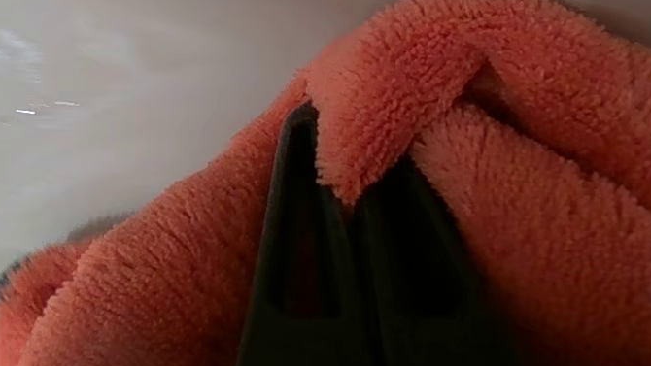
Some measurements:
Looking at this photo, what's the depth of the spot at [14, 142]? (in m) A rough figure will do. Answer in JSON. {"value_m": 0.14}
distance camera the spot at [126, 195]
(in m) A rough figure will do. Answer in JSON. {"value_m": 0.14}
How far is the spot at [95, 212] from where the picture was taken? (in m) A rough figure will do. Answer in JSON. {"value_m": 0.14}
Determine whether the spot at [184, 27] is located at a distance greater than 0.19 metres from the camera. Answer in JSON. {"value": false}
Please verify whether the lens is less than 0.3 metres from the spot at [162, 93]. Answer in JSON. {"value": true}
